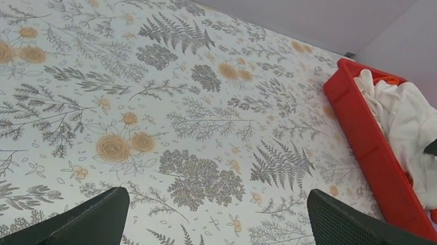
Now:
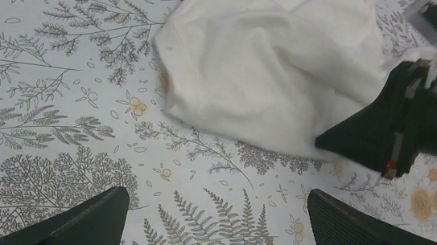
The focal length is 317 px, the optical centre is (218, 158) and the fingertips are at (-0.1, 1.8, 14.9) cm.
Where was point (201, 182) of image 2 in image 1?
[144, 224]
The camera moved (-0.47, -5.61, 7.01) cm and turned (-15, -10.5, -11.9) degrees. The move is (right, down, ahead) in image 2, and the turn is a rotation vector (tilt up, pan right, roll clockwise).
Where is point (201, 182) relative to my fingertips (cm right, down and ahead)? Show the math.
Same point in image 1: (144, 224)
Lens distortion: small
Without the rotation = (144, 224) rotated by (15, 10.5, 11.9) degrees = (201, 130)
Parallax in y = 130 - 182 = -52 px
Pixels from centre = 130 - 158 = -28 px
Depth = (focal length · move down - pixels from centre · move ahead) / parallax = (317 · (-5.61) - (-28) · 7.01) / (-52) = (-1778.37 - (-196.28)) / (-52) = -1582.09 / (-52) = 30.4 cm
Right of the camera = (x - centre x) · depth / focal length = (201 - 218) · 30.4 / 317 = -1.6 cm
Down from the camera = (y - centre y) · depth / focal length = (182 - 158) · 30.4 / 317 = 2.3 cm
From the fingertips = (right, down, depth) - fingertips = (-1.6, 2.3, 30.4) - (-0.1, 1.8, 14.9) = (-1.5, 0.5, 15.5) cm
Between the fingers? no
